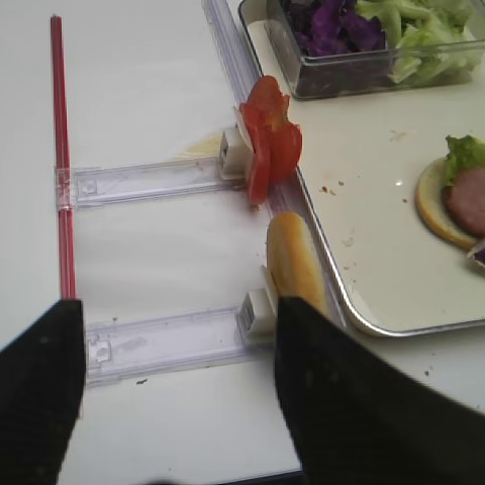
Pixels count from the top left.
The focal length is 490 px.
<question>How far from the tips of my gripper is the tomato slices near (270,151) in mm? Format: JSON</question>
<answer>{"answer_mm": 227}</answer>
